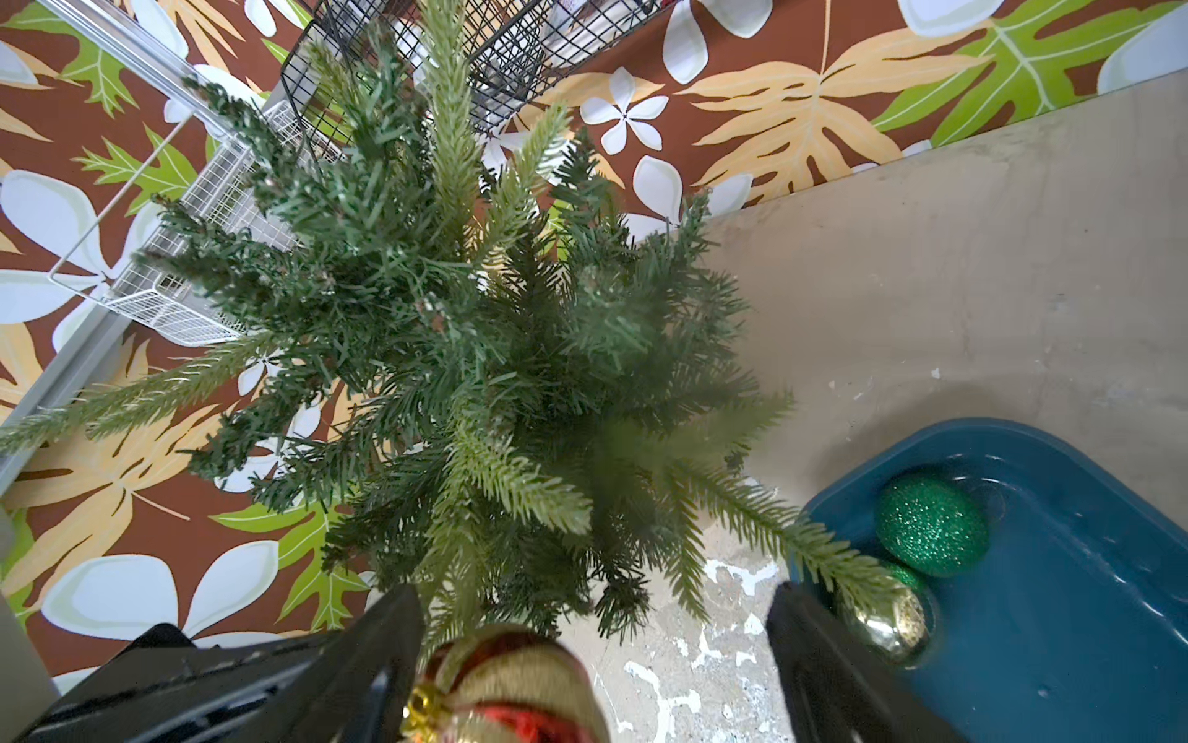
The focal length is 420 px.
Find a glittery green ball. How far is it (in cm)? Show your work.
Location: (930, 522)
Edge pixels: (906, 563), (956, 488)
Size in the image = √((956 - 906)² + (563 - 488)²) = 90 px
Actual size ≈ 5.2 cm
Depth = focal length × actual size / size in the image = 420 × 5.2 / 90 = 24.3 cm
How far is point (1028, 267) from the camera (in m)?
0.320
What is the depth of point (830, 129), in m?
0.432
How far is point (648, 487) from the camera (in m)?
0.225
